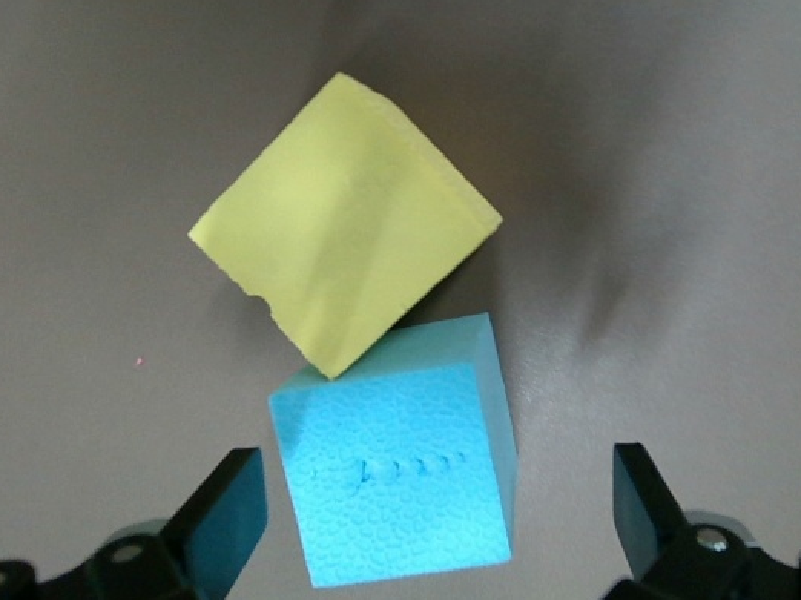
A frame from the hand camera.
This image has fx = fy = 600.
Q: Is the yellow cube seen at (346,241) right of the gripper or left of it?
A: Left
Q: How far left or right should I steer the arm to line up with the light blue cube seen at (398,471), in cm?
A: Left 1.2 centimetres
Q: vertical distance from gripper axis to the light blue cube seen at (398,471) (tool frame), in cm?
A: Down 0.3 centimetres
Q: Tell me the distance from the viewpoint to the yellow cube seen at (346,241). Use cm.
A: About 15.8 centimetres
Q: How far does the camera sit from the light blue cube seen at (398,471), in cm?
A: About 16.3 centimetres
